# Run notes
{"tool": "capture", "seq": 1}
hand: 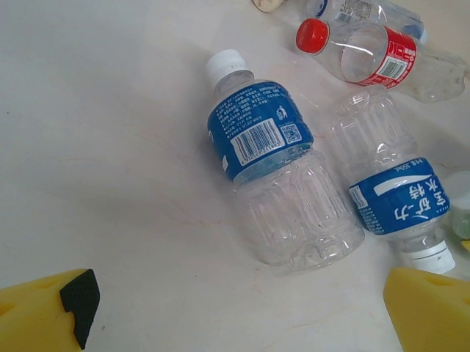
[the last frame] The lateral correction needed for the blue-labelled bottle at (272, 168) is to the right.
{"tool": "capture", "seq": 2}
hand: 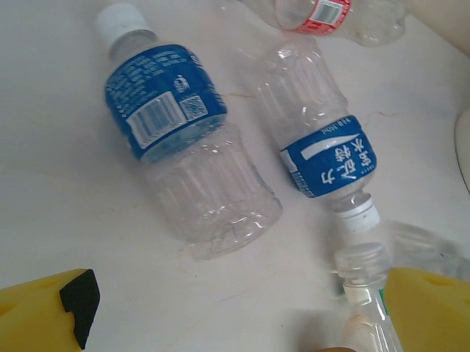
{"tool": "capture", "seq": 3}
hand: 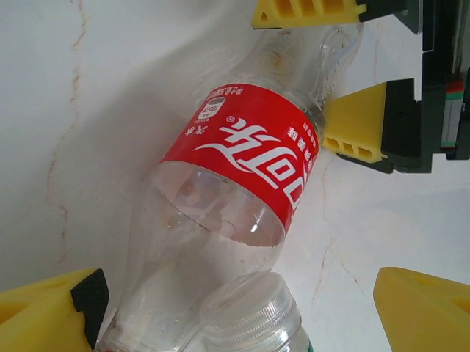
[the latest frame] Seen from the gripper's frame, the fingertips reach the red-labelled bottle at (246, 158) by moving 0.1 inches to the right, 1.3 inches up and 1.1 inches forward.
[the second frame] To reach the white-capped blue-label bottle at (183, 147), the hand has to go left.
